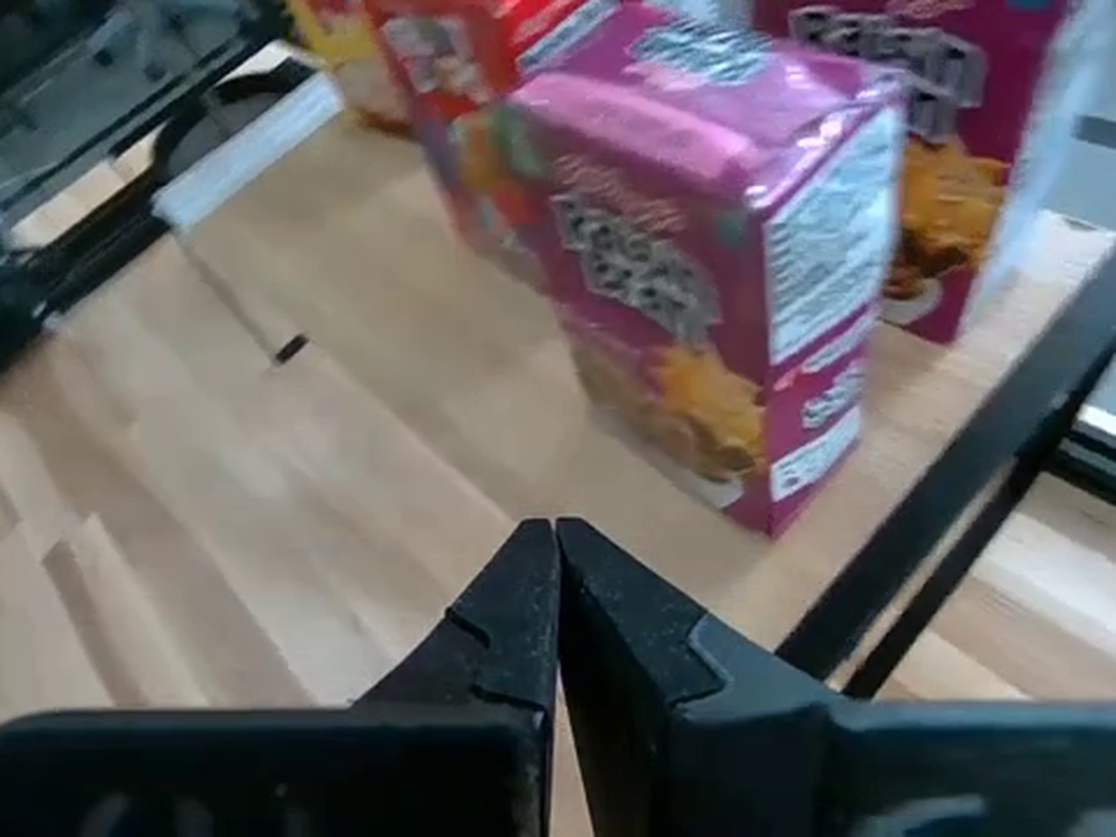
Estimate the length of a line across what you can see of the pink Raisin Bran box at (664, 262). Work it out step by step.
Actual span ≈ 8.1 cm
Edge pixels: (531, 239), (875, 299)
Span in the image = √((875 - 531)² + (299 - 239)²) = 349 px
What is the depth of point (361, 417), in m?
0.486
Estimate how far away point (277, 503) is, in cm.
46.6
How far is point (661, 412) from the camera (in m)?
0.206
